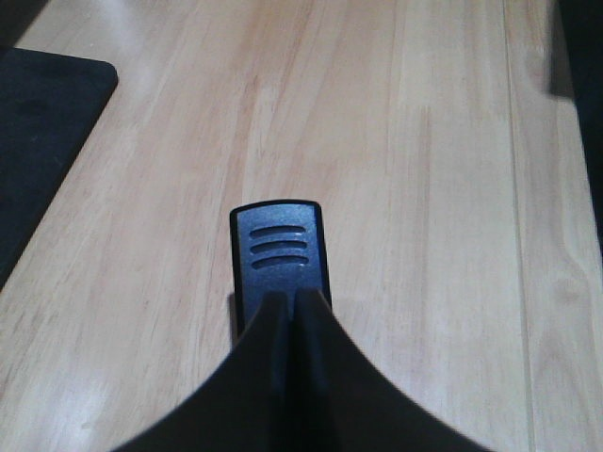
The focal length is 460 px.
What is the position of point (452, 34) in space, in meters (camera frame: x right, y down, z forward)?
(0.112, -0.120, 0.327)

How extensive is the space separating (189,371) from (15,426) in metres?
0.08

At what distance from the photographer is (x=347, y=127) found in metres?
0.28

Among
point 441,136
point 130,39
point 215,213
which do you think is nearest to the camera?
point 215,213

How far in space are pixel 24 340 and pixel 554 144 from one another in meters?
0.30

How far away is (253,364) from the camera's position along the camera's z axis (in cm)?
8.2

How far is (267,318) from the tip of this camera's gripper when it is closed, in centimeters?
2.3

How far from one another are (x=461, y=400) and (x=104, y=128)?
0.793ft

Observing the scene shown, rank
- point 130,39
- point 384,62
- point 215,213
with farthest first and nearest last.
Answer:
point 130,39
point 384,62
point 215,213

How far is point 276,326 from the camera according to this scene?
0.10m

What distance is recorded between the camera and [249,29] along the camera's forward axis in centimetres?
33.7

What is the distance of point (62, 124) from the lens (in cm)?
28.3

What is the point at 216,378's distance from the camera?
0.08 meters

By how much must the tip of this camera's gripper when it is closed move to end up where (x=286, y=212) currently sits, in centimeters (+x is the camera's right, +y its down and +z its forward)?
(-0.2, -2.8, 2.8)

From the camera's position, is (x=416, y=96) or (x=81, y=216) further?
(x=416, y=96)

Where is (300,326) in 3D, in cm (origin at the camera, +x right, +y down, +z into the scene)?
(0.2, 2.5, 9.8)

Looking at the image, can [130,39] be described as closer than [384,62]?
No

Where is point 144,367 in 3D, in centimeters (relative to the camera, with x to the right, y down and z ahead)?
(-6.5, 7.2, 21.0)

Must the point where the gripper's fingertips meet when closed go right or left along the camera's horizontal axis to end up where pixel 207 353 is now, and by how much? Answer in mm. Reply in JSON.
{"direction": "left", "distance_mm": 38}

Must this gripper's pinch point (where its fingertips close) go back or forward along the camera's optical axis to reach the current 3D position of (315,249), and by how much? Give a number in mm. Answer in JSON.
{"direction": "forward", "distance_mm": 26}

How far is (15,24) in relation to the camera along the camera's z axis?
353 millimetres

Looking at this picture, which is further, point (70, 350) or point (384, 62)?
point (384, 62)

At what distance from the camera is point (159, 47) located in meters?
0.33

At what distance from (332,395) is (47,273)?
207 millimetres

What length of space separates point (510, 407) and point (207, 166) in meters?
0.19

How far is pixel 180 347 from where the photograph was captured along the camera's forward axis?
0.21 meters

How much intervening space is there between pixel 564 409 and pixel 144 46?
0.32 metres
